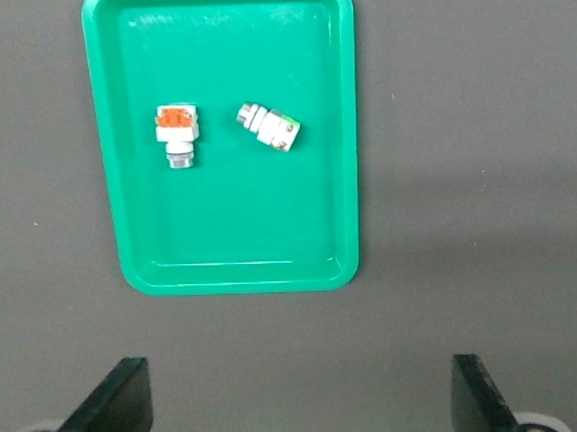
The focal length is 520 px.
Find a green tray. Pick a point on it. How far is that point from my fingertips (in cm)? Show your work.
Where the fingertips would meet: at (303, 390), depth: about 16.4 cm
Green tray: at (240, 224), depth: about 58.8 cm
Forward = object depth - fingertip depth = 58.8 - 16.4 = 42.4 cm
Right of the fingertips: about -9.8 cm
Down from the fingertips: about -2.9 cm
Total distance = sqrt(forward^2 + right^2 + down^2) = sqrt(42.4^2 + (-9.8)^2 + (-2.9)^2) = 43.6 cm
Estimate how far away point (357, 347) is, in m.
0.635
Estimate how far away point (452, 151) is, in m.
0.568
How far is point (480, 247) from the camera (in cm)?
60.0
